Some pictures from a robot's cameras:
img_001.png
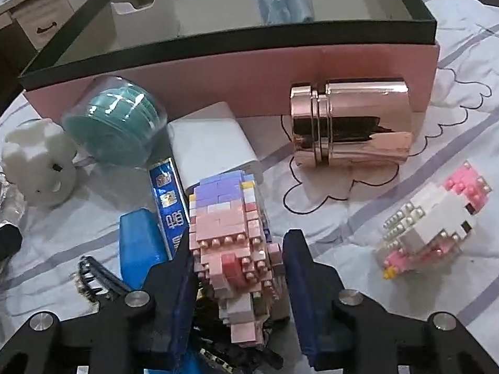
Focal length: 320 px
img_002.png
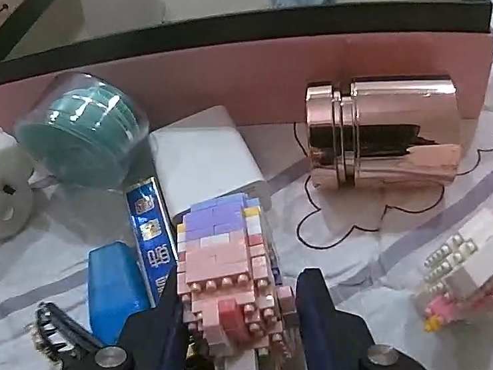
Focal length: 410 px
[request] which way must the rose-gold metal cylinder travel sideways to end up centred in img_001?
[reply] left
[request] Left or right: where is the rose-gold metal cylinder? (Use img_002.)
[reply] right
